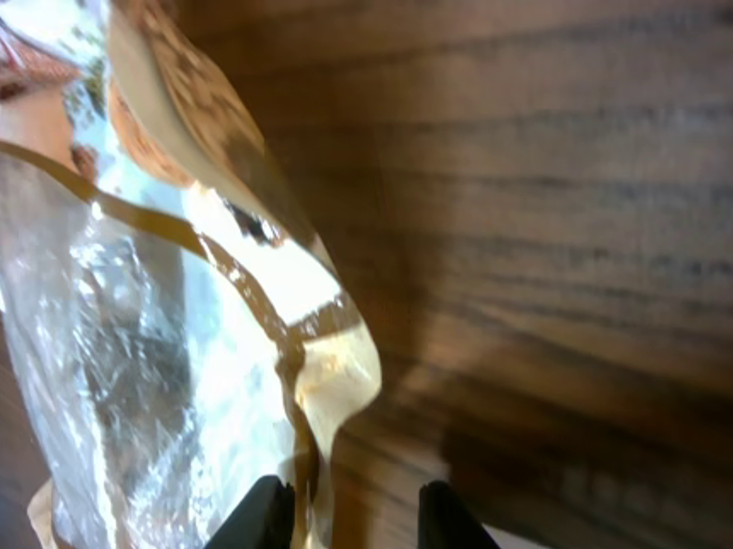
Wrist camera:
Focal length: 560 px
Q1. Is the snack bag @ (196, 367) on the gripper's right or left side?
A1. Confirmed: left.

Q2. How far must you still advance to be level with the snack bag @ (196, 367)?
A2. About 0.006 m.

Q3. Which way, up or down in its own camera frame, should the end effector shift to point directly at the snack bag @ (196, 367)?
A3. Should be up.

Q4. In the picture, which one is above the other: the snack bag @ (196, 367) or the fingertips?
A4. In the picture, the snack bag @ (196, 367) is above the fingertips.

